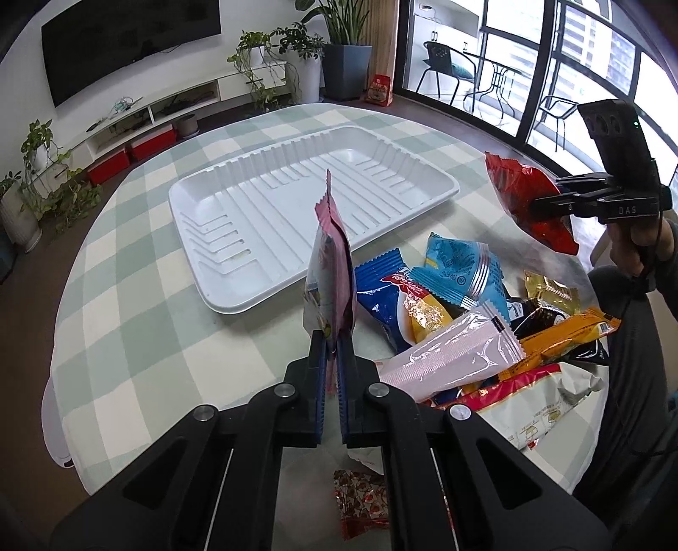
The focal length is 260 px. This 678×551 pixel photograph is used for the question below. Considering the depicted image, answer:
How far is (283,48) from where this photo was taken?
56.78 inches

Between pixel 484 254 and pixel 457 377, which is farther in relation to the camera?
pixel 484 254

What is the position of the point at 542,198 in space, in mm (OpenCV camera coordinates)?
(184, -65, 167)

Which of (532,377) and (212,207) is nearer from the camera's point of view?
(532,377)

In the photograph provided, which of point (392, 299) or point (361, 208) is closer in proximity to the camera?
point (392, 299)

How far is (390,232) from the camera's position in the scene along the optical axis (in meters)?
0.253

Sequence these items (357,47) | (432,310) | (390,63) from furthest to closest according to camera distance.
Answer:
(390,63) > (357,47) > (432,310)

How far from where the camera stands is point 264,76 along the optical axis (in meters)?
1.438

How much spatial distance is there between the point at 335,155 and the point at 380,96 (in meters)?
2.039

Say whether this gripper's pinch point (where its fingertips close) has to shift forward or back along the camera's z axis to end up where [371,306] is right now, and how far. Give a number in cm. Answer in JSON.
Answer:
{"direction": "forward", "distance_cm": 4.7}

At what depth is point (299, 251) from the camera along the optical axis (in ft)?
0.774

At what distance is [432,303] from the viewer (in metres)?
0.166

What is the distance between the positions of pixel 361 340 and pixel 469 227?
7.25 inches

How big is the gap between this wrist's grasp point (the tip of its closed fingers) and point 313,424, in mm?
65

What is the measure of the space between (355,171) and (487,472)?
33.3cm

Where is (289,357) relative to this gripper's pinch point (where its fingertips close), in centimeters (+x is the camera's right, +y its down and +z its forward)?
(-2.9, 2.5, 4.6)

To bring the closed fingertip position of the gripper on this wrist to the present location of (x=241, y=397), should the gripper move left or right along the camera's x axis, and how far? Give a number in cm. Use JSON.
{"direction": "left", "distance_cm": 6.1}

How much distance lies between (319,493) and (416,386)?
0.302 feet

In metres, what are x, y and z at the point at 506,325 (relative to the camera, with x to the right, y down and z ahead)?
(0.103, 0.031, 0.127)

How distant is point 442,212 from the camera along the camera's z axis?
277mm

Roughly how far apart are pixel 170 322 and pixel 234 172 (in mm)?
196

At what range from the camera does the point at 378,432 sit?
2.48 inches

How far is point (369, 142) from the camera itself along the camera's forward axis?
1.120 ft

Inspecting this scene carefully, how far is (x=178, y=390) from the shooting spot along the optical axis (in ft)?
0.509

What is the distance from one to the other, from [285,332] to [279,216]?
5.11 inches

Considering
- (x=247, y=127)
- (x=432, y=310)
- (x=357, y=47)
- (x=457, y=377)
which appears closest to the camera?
(x=457, y=377)

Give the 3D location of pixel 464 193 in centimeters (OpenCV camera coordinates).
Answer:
(17.6, -10.4, 30.4)
